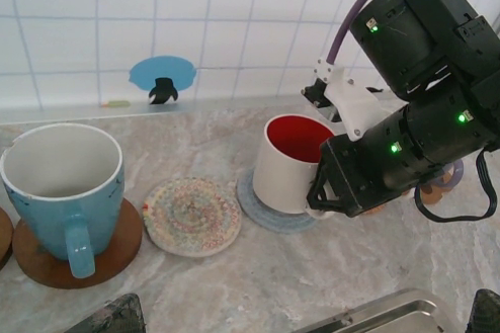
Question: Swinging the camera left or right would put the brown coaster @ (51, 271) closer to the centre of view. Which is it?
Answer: Left

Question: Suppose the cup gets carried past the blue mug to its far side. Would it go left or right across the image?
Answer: Left

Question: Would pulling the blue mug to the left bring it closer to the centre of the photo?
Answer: No

